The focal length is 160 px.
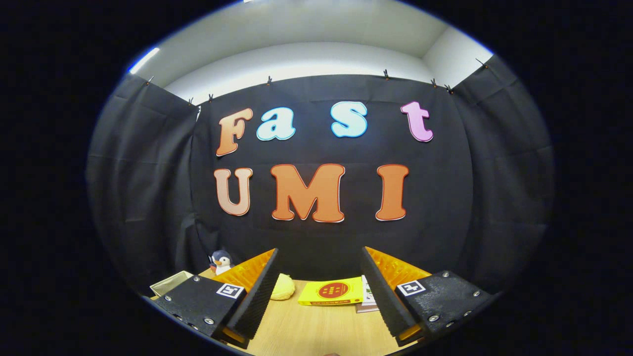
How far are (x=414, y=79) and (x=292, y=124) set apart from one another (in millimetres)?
966

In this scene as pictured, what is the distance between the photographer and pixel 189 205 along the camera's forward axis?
87.5 cm

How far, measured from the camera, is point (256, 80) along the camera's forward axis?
0.99 metres

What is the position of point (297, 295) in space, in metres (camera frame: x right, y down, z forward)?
(-0.104, 0.548, 0.536)

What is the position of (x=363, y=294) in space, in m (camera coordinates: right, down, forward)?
(0.148, 0.447, 0.434)

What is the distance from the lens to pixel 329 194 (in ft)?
2.52

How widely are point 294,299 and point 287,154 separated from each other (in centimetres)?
79.7

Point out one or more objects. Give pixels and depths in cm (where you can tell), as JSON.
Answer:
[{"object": "table", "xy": [316, 331]}, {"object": "yellow booklet", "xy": [330, 291], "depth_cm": 50.0}]

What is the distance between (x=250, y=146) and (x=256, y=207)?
40.7cm

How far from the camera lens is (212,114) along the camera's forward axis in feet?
3.21

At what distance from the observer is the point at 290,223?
0.79 metres

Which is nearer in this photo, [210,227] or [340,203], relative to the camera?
[340,203]

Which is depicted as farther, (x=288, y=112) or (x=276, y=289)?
(x=288, y=112)

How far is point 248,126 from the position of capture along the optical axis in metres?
0.89

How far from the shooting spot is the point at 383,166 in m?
0.75

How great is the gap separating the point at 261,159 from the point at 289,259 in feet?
2.10

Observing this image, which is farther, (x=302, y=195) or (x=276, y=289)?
(x=302, y=195)

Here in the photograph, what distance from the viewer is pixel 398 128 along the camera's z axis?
752 mm
